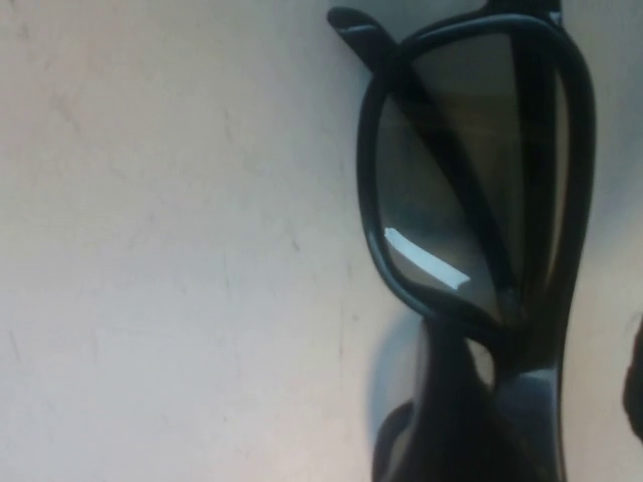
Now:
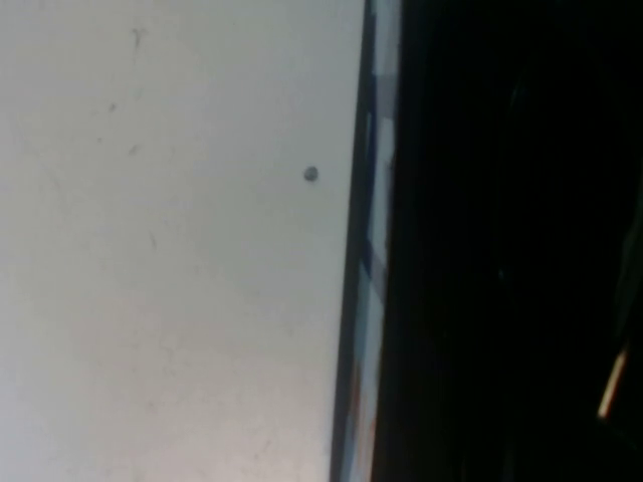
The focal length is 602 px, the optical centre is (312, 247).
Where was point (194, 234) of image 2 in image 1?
out of view
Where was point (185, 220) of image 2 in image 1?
out of view
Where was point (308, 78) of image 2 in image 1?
out of view
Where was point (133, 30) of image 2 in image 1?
out of view
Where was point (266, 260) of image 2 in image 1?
out of view
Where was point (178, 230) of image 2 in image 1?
out of view
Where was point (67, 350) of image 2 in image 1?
out of view
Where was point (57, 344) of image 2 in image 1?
out of view
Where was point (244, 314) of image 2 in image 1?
out of view
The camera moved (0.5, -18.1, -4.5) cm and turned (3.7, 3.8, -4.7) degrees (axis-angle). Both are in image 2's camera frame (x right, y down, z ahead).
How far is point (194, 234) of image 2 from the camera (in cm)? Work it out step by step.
Same point in image 1: out of view, so can't triangulate
Estimated depth ≈ 13.9 cm
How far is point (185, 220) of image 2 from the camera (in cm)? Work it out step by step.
Same point in image 1: out of view, so can't triangulate
Estimated depth ≈ 13.8 cm
